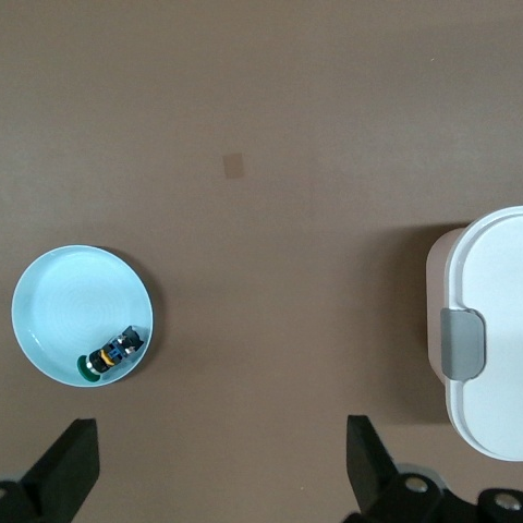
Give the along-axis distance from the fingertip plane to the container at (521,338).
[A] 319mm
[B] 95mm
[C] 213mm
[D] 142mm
[C] 213mm
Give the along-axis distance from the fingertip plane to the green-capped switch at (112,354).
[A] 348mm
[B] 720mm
[A] 348mm
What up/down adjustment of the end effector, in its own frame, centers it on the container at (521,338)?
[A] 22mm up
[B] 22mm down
[B] 22mm down
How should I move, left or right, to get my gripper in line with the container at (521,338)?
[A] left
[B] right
[B] right
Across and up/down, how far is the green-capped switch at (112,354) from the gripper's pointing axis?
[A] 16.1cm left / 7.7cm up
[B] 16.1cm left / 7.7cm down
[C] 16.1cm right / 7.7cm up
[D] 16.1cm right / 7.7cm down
[B] 16.1cm left / 7.7cm down
